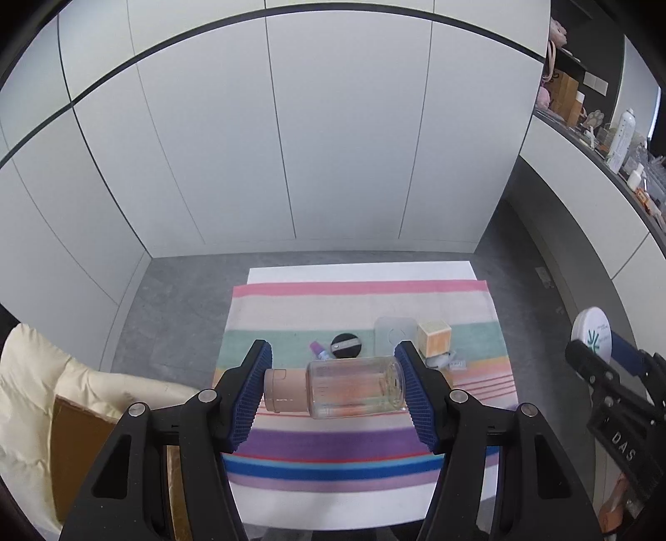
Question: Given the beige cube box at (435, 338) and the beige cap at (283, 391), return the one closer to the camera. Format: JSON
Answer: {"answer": "beige cap"}

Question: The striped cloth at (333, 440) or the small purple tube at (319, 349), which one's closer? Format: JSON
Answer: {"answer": "striped cloth"}

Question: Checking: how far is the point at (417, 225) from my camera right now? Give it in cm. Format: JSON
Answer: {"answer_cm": 107.2}

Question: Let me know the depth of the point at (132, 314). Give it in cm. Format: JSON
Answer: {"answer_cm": 103.3}

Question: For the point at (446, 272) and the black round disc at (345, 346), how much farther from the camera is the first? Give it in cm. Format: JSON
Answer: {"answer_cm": 11.0}

